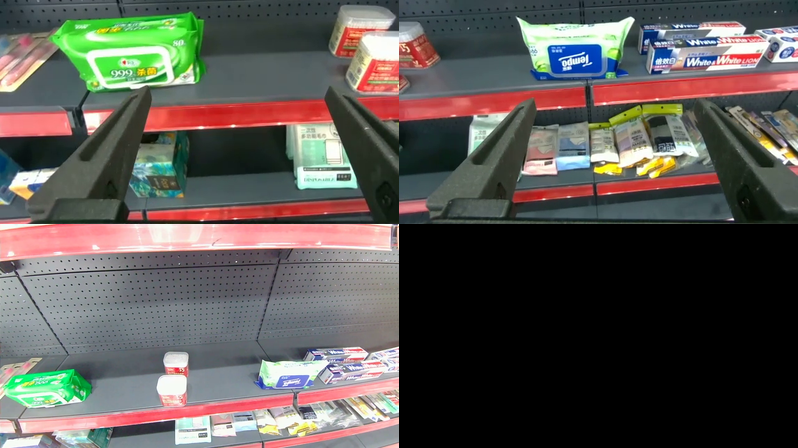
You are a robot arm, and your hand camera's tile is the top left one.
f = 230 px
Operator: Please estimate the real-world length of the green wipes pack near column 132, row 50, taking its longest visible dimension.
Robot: Approximately 190 millimeters
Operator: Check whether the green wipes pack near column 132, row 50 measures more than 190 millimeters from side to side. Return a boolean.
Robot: False
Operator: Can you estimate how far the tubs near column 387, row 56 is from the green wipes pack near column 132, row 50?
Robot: Approximately 353 millimeters
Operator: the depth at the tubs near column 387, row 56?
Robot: Approximately 314 millimeters
